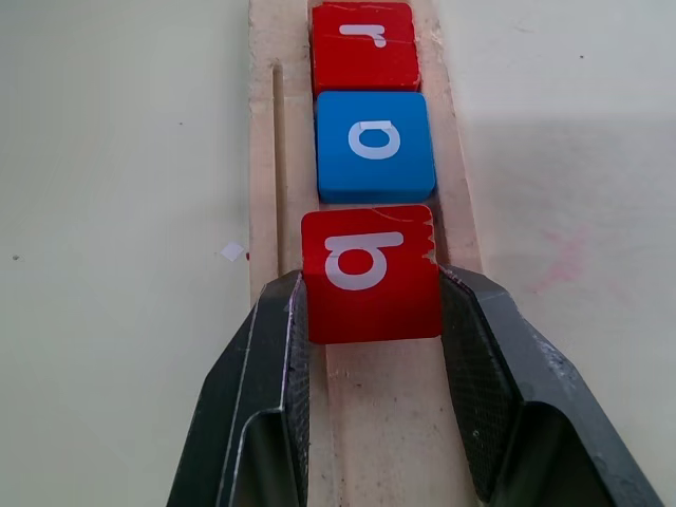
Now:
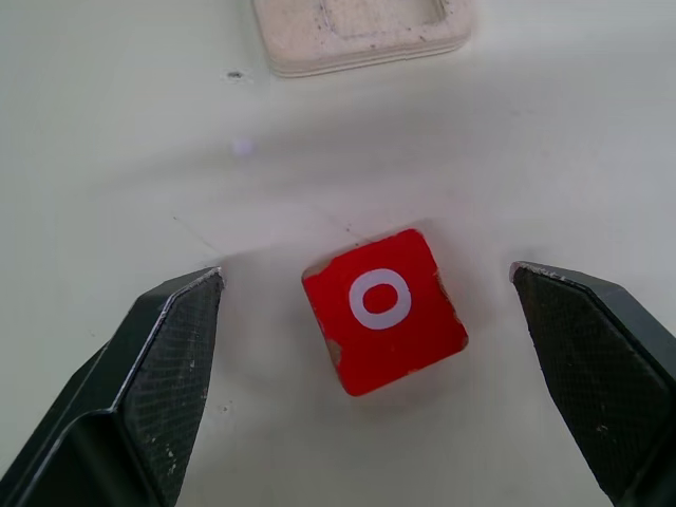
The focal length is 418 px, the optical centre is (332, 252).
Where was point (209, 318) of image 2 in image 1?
on the gripper
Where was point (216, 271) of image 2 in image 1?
moved
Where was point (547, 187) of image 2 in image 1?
out of view
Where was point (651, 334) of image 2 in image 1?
on the gripper
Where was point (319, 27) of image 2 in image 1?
out of view
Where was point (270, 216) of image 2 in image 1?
out of view
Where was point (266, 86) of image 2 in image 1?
out of view
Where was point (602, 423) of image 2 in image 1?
on the gripper
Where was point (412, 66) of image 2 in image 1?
out of view
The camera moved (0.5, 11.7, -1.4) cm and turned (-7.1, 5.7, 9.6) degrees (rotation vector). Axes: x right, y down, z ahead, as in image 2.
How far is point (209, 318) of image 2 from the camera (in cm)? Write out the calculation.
Same point in image 1: it moves with the camera, so can't triangulate
Depth by eye ≈ 8.7 cm
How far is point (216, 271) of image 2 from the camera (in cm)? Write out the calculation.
Same point in image 1: it moved, so can't triangulate
Depth by eye ≈ 9.6 cm
